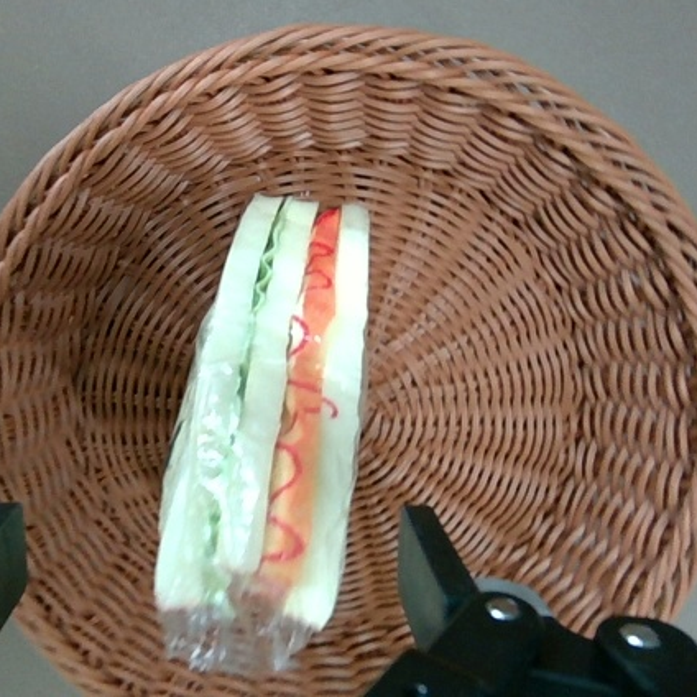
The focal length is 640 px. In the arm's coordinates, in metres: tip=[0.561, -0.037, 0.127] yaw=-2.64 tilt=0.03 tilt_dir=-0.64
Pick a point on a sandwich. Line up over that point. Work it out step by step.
Sandwich: pixel (268, 436)
Where the gripper would land: (220, 495)
Offset right in the picture ≈ 0.013 m
Offset up in the picture ≈ 0.012 m
Picture right, in the arm's axes = (cos(yaw), sin(yaw)) = (cos(-2.64), sin(-2.64)) = (-0.877, -0.481)
Picture up, in the arm's axes = (-sin(yaw), cos(yaw)) = (0.481, -0.877)
Move = offset right · picture right + offset up · picture up = 0.013 · (-0.877, -0.481) + 0.012 · (0.481, -0.877) = (-0.006, -0.017) m
Target = tip + move = (0.561, -0.037) + (-0.006, -0.017) = (0.555, -0.054) m
Length of the move = √((-0.006)² + (-0.017)²) = 0.018 m
Lined up before the move (within 0.02 m)? 0.018 < 0.02, so yes
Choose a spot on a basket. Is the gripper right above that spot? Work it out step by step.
Basket: pixel (556, 235)
Where the gripper would land: (220, 495)
Offset right in the picture ≈ 0.129 m
Offset up in the picture ≈ 0.066 m
Picture right, in the arm's axes = (cos(yaw), sin(yaw)) = (cos(-2.64), sin(-2.64)) = (-0.877, -0.481)
Picture up, in the arm's axes = (-sin(yaw), cos(yaw)) = (0.481, -0.877)
Move = offset right · picture right + offset up · picture up = 0.129 · (-0.877, -0.481) + 0.066 · (0.481, -0.877) = (-0.081, -0.120) m
Target = tip + move = (0.561, -0.037) + (-0.081, -0.120) = (0.480, -0.157) m
Length of the move = √((-0.081)² + (-0.120)²) = 0.145 m
Lined up (within 0.02 m)? 0.145 ≥ 0.02, so no
